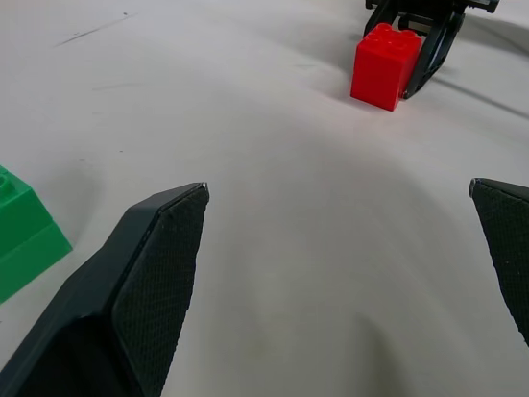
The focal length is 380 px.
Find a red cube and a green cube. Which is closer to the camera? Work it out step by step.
Red cube: pixel (387, 54), depth ≈ 22.1 cm
Green cube: pixel (33, 243), depth ≈ 14.1 cm
Depths: 14.1 < 22.1
Answer: green cube
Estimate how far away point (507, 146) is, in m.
0.221
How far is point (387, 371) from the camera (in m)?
0.128
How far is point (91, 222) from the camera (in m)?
0.174
